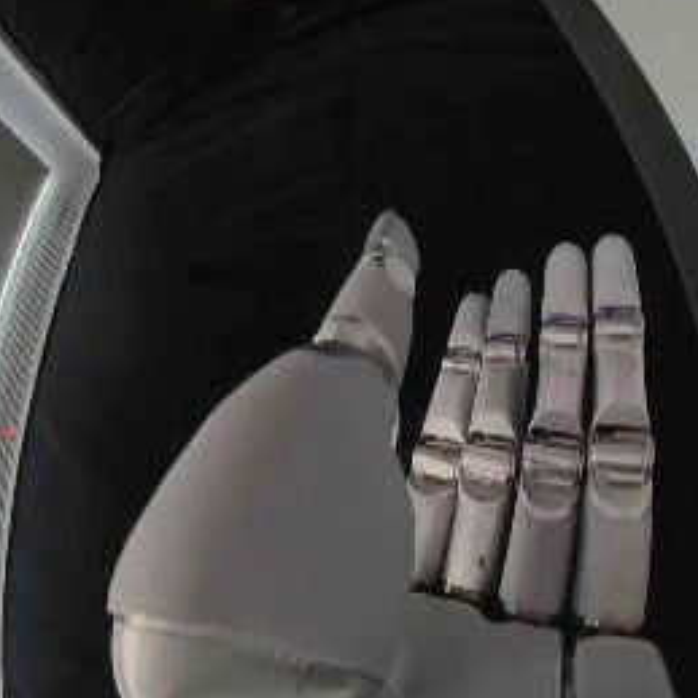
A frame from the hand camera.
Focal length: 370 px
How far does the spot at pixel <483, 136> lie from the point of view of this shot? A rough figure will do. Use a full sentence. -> Relative to the camera, the spot at pixel <483, 136> sits at a depth of 70 centimetres.
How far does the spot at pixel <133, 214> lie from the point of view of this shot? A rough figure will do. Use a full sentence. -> Relative to the camera, the spot at pixel <133, 214> sits at a depth of 115 centimetres.
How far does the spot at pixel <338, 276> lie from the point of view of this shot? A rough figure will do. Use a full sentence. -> Relative to the camera, the spot at pixel <338, 276> sits at a depth of 71 centimetres.
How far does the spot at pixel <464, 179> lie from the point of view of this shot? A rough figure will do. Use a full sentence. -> Relative to the camera, the spot at pixel <464, 179> sits at a depth of 68 centimetres.
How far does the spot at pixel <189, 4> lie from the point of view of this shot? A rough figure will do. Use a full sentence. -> Relative to the camera, the spot at pixel <189, 4> sits at a depth of 100 centimetres.
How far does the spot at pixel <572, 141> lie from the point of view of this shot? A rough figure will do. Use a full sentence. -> Relative to the camera, the spot at pixel <572, 141> sits at a depth of 62 centimetres.
